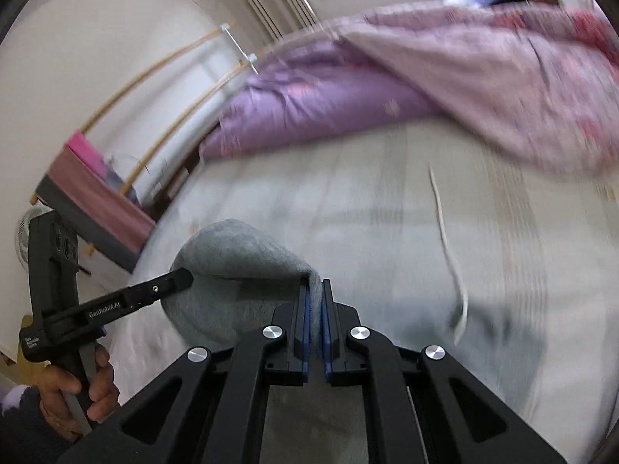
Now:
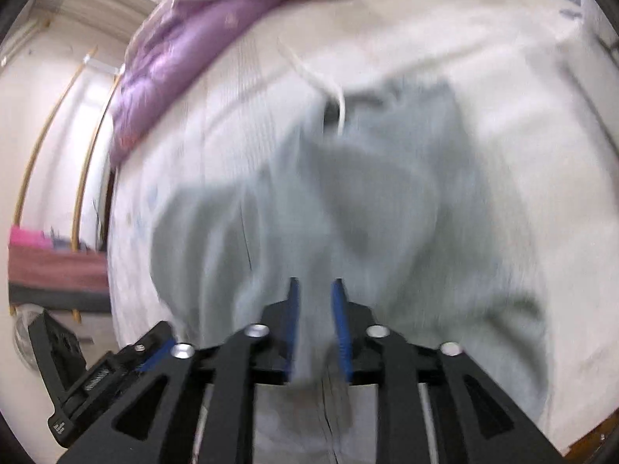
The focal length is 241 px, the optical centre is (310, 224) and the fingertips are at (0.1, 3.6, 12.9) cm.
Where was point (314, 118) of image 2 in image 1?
[440, 315]
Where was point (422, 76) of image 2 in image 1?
[532, 315]
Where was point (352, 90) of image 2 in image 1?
[478, 302]
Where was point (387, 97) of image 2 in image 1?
[499, 330]
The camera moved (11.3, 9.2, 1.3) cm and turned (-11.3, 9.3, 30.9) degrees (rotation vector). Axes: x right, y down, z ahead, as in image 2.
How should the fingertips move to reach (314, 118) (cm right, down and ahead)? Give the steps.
In image 1: (440, 315)
Lens distortion: too large to triangulate
Depth: about 24.3 cm
Right of the camera: about 0.4 cm
Down from the camera: about -11.4 cm
From the fingertips = (right, down, depth) - fingertips = (0.4, -11.4, 24.3) - (0.1, 3.6, 12.9) = (0.3, -15.0, 11.4) cm
If I closed now, would that point be between the fingertips? no
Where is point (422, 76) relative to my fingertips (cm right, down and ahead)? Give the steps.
In image 1: (532, 315)
Lens distortion: too large to triangulate
Depth: about 21.6 cm
Right of the camera: about 12.8 cm
Down from the camera: about -17.0 cm
From the fingertips = (right, down, depth) - fingertips = (12.8, -17.0, 21.6) - (0.1, 3.6, 12.9) = (12.7, -20.6, 8.7) cm
If I closed now, would that point be between the fingertips? no
